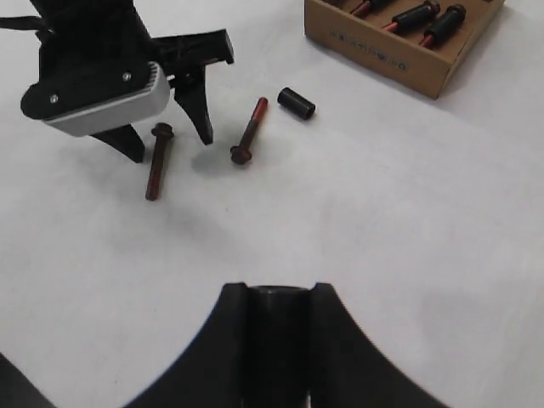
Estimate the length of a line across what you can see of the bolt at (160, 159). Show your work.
Actual size ≈ 6.9 cm
Endpoints: (157, 199), (163, 123)
Size in the image = sqrt((163 - 157)^2 + (199 - 123)^2) = 76 px
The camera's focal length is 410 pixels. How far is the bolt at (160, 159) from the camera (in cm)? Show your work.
Depth = focal length * actual size / size in the image = 410 * 6.9 / 76 = 37.2 cm
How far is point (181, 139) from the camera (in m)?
0.372
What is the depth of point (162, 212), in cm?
34.5
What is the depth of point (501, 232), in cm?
31.6
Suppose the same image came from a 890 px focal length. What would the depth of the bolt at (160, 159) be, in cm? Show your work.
Depth = focal length * actual size / size in the image = 890 * 6.9 / 76 = 80.8 cm
